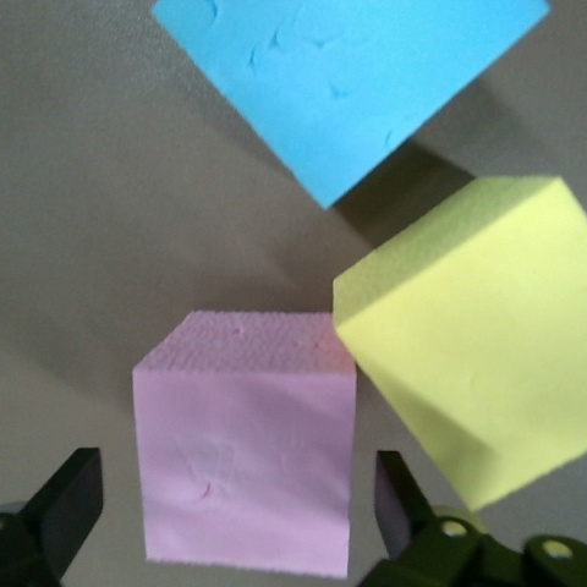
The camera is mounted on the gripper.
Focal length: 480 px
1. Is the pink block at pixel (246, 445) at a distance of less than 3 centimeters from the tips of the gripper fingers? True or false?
false
